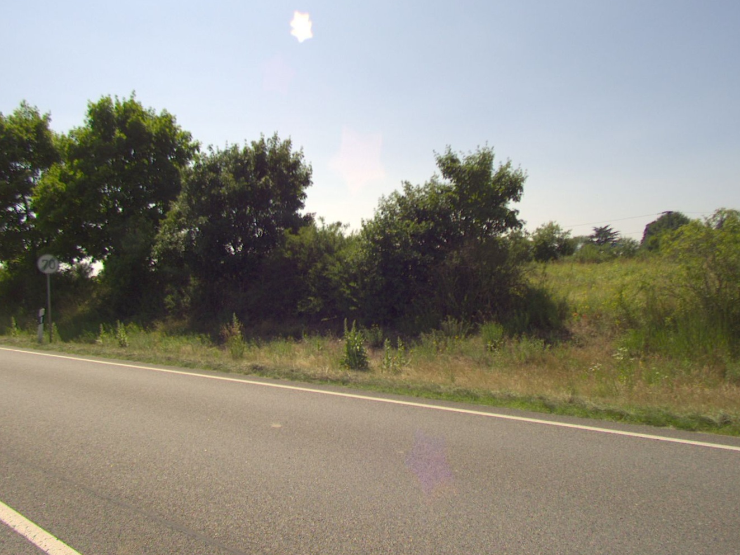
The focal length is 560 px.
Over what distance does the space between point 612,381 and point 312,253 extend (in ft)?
32.5

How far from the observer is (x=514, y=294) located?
43.6ft

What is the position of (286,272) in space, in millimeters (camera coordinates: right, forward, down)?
(-2552, 16875, -146)

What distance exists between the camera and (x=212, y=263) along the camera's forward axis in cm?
1849

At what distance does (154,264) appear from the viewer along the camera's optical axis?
22188 mm

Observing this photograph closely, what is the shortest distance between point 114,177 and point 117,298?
17.0 ft

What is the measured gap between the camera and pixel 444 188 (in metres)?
15.0

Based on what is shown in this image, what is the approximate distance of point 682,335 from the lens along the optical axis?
9961mm

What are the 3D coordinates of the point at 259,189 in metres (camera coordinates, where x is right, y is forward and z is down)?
(-3.63, 18.03, -2.77)

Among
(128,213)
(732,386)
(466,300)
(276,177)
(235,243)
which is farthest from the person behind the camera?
(128,213)

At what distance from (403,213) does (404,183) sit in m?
1.17

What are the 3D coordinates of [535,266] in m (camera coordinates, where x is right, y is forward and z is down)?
(3.91, 13.66, -0.25)

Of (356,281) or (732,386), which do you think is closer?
(732,386)

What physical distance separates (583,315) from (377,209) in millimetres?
5523

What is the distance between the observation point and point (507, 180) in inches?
586

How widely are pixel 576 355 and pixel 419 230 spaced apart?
5.48 meters

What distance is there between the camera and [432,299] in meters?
14.0

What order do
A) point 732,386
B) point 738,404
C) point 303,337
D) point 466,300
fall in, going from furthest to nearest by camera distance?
point 303,337
point 466,300
point 732,386
point 738,404

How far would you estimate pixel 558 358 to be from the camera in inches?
423

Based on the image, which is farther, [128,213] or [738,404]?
[128,213]

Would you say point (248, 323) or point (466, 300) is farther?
point (248, 323)

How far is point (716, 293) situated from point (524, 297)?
376 centimetres

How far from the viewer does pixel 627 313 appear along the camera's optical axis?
38.0 feet
